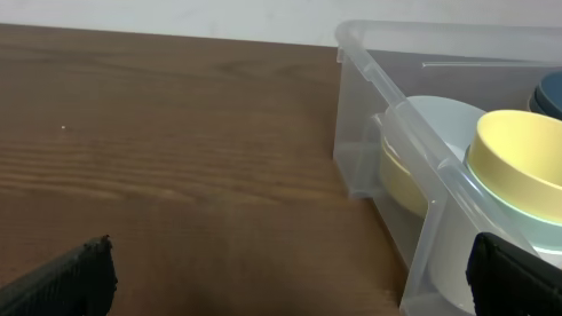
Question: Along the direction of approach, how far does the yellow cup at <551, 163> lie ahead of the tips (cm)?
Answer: 11.7 cm along the approach axis.

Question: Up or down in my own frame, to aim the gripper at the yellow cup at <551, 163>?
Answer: Move the gripper down.

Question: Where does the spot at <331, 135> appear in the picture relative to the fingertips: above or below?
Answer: In the picture, the spot at <331, 135> is above the fingertips.

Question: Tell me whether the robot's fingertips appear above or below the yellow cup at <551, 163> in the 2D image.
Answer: In the 2D image, the robot's fingertips are below the yellow cup at <551, 163>.

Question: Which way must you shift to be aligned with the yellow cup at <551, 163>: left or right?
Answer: Pretty sure it's right.

